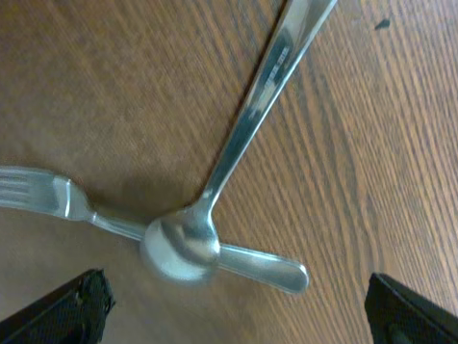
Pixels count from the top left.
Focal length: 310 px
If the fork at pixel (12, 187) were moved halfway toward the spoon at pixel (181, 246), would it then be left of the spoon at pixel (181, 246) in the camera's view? yes
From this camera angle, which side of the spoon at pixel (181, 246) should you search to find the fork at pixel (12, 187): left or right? left
